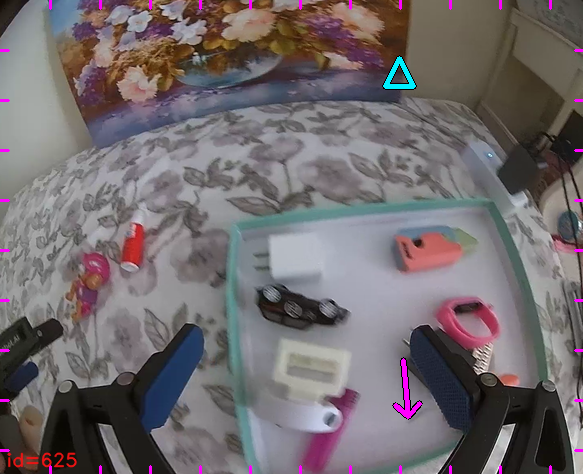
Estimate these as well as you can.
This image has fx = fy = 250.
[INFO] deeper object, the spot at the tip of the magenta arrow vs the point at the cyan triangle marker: The point at the cyan triangle marker
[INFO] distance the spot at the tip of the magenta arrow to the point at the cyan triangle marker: 18 inches
